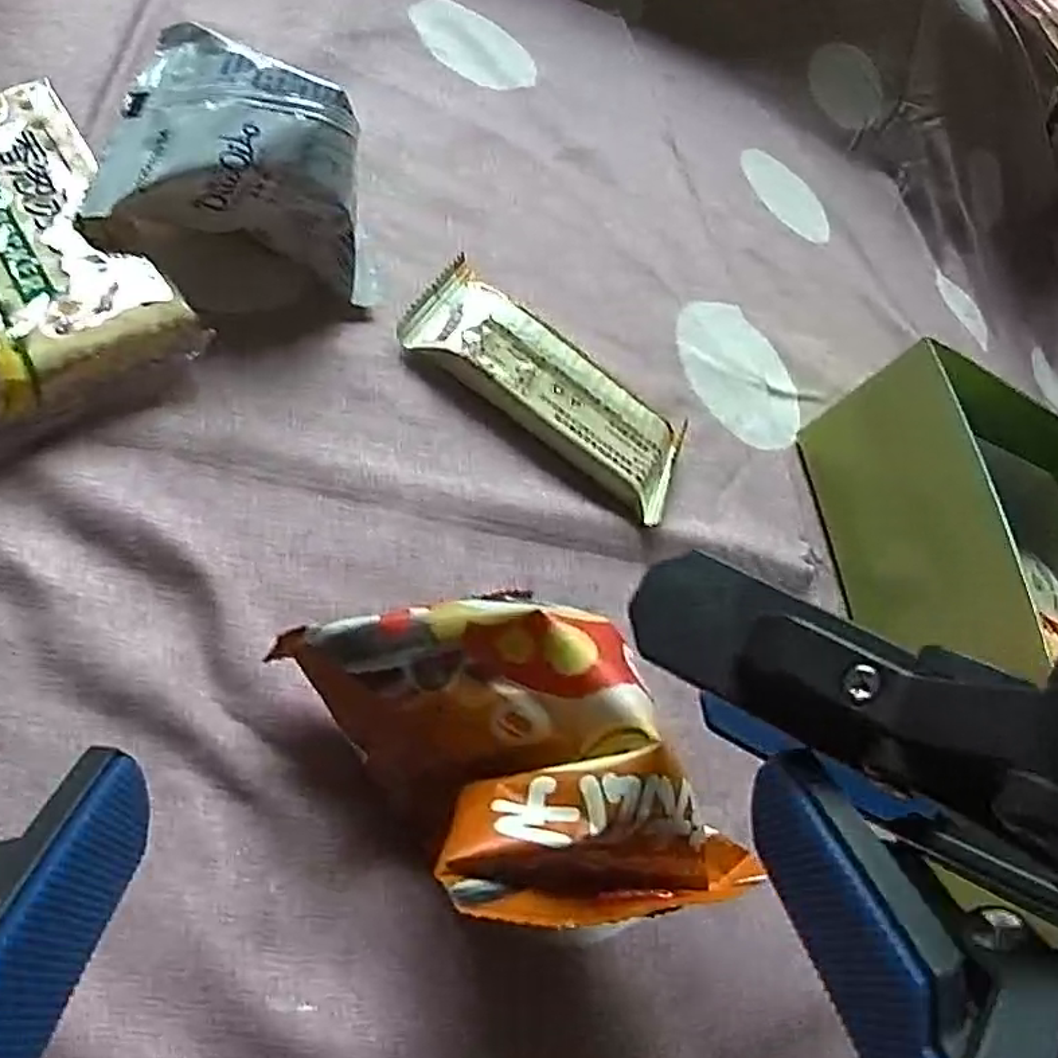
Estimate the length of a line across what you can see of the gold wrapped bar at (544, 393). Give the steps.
True size ≈ 9.6 cm
Endpoints: (418, 295), (670, 491)
Size in the image = √((670 − 418)² + (491 − 295)²) = 319 px
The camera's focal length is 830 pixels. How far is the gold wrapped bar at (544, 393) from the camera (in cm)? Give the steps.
Distance from the camera = focal length × true size ÷ size in the image = 830 × 9.6 ÷ 319 = 25.0 cm
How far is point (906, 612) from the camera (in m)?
0.25
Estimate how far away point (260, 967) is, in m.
0.14
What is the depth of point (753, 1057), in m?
0.18
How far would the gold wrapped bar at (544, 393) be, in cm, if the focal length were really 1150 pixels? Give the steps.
Distance from the camera = focal length × true size ÷ size in the image = 1150 × 9.6 ÷ 319 = 34.6 cm
